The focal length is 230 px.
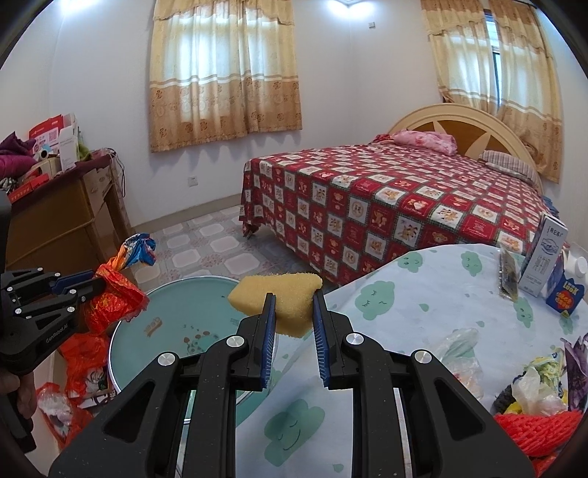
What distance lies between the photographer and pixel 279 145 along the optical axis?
225.7 cm

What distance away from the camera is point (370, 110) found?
243.6 cm

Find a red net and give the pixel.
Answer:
[529, 430]

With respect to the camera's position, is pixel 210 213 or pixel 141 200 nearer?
pixel 141 200

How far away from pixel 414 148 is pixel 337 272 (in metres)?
1.53

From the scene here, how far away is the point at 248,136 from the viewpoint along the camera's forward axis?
201.7cm

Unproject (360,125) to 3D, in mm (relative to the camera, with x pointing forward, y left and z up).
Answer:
(2658, -928, 1547)

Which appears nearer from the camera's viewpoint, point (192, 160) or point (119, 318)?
point (119, 318)

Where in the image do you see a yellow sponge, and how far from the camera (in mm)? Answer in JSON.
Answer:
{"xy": [279, 293], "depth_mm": 122}

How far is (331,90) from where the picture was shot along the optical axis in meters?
2.28

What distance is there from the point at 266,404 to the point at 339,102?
3005 mm

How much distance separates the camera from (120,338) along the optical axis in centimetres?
21.8

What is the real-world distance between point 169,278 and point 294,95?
205.7cm

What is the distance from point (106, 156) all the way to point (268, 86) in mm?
1600

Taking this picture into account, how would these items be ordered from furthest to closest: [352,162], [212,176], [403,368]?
[212,176] → [352,162] → [403,368]

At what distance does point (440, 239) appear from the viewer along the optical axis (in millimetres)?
498

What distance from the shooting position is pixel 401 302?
0.783 ft

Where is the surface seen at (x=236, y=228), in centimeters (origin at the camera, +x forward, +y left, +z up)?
(178.8, 43.6, 10.7)

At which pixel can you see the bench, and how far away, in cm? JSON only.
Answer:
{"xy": [386, 313], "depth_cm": 22.7}

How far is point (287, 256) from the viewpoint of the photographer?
4.638ft
